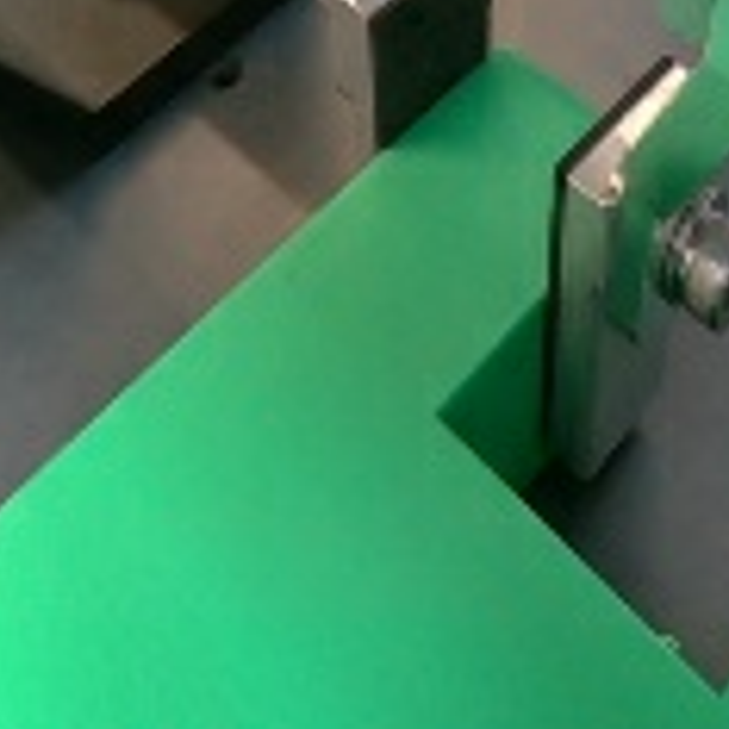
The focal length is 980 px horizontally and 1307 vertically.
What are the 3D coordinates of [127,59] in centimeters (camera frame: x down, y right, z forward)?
(-4.2, -4.3, 19.0)

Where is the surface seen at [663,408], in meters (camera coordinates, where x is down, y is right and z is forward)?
(0.005, 0.047, 0.149)

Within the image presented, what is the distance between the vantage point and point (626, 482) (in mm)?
143

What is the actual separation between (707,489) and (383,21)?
68mm

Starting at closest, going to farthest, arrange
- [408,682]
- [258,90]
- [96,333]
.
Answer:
[408,682] → [96,333] → [258,90]

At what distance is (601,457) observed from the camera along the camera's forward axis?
0.140m

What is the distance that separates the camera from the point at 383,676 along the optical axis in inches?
3.90

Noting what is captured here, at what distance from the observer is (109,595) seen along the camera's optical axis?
0.108m

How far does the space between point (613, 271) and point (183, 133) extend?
10.0 cm

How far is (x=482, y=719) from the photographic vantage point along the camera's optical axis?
0.311 ft

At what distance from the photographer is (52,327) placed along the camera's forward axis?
6.62 inches

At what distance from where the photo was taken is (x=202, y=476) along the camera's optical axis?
0.115m

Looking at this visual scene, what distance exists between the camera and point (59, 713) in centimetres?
10.1

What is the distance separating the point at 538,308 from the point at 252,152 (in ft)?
0.254

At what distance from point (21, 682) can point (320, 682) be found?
32mm

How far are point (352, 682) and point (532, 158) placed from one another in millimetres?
64

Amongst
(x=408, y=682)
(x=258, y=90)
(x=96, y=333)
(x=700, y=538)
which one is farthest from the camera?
(x=258, y=90)

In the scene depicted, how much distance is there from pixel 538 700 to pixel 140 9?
0.462 feet

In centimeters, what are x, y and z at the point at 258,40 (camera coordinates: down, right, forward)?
(-4.7, -2.0, 20.1)

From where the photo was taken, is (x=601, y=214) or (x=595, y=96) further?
(x=595, y=96)

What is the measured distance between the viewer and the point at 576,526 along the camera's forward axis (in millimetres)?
140

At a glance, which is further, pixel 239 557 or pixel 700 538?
pixel 700 538
